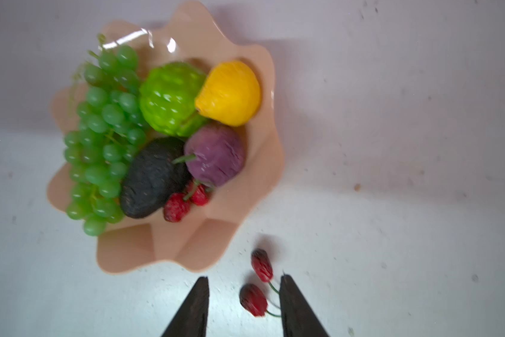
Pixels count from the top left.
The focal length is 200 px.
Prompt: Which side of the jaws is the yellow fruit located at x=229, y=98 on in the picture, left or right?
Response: Left

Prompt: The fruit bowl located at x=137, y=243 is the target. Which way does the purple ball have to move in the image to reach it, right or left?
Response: Left

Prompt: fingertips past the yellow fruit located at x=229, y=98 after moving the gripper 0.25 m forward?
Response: Yes

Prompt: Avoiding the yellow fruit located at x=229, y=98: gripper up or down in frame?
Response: Down

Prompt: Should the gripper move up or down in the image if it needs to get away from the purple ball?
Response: Down

